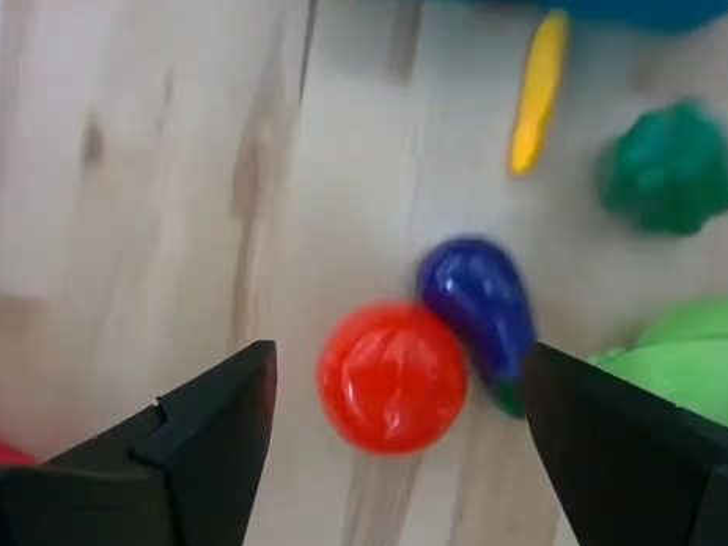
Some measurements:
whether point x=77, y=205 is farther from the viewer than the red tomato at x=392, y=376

yes

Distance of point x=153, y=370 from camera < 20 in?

yes

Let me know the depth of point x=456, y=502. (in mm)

The z-distance from the camera to point x=456, y=502 is 235 mm.

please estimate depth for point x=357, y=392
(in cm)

The distance from the camera to point x=357, y=392 is 18.7 cm.

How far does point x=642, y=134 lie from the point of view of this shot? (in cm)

The z-distance from the camera to point x=642, y=134 is 19.5 cm.

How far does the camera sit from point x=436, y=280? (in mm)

Looking through the camera, point x=436, y=280 is about 200 mm away.

